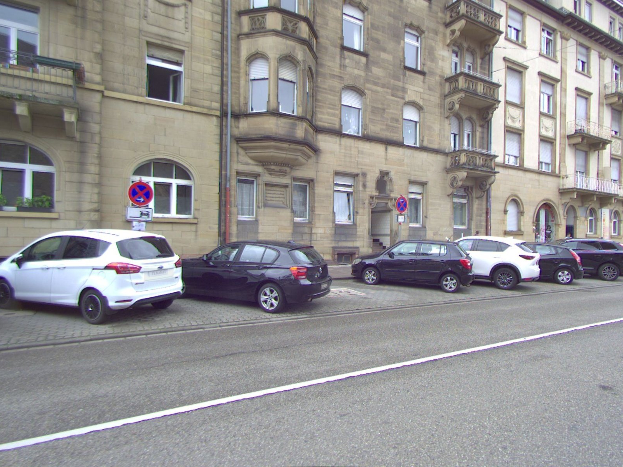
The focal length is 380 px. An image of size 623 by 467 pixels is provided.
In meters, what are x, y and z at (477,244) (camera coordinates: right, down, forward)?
(5.76, 0.35, 13.05)

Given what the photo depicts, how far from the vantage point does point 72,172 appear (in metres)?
11.3

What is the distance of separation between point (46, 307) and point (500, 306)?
32.0 feet

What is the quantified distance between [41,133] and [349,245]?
1123 centimetres

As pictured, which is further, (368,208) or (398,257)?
(368,208)

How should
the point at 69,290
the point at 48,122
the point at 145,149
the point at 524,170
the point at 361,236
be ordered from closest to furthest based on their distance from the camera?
1. the point at 69,290
2. the point at 48,122
3. the point at 145,149
4. the point at 361,236
5. the point at 524,170

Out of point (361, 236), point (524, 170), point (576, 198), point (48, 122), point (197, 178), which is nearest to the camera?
point (48, 122)

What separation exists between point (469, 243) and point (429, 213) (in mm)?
6046

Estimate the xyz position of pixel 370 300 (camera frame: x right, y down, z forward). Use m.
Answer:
(1.47, 1.59, 9.42)

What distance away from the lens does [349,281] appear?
12.3 metres

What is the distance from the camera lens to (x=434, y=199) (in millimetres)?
19171

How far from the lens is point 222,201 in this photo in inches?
545

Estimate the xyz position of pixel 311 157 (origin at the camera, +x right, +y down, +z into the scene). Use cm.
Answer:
(1, -301, 1570)

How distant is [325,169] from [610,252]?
12.4 metres

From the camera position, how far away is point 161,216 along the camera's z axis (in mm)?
12864

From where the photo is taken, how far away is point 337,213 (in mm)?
16893

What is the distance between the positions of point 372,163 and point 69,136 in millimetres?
11363

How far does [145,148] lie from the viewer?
12686 mm

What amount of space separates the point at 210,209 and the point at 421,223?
10.5 meters

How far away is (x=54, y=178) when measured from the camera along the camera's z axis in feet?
36.6

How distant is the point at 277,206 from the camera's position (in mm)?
14914

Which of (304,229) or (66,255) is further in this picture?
(304,229)

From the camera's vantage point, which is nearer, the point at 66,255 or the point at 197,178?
the point at 66,255
